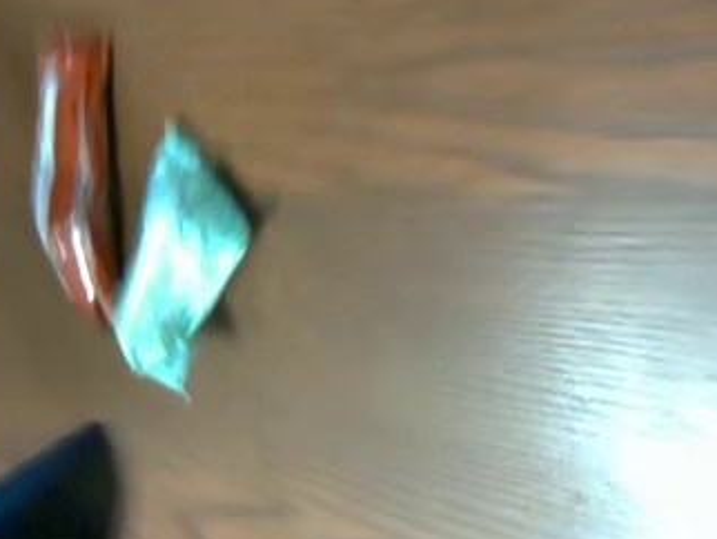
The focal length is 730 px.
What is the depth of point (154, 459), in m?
0.457
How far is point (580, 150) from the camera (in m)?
0.267
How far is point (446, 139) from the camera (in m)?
0.295
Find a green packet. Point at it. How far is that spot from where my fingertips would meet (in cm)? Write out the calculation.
Where the fingertips would meet: at (423, 467), depth ≈ 9.5 cm
Green packet: at (192, 248), depth ≈ 34.5 cm
Forward = object depth - fingertip depth = 34.5 - 9.5 = 25.0 cm
Right of the fingertips ≈ -11.1 cm
Down from the fingertips ≈ -1.3 cm
Straight-line distance = sqrt(forward^2 + right^2 + down^2) = sqrt(25.0^2 + (-11.1)^2 + (-1.3)^2) = 27.4 cm
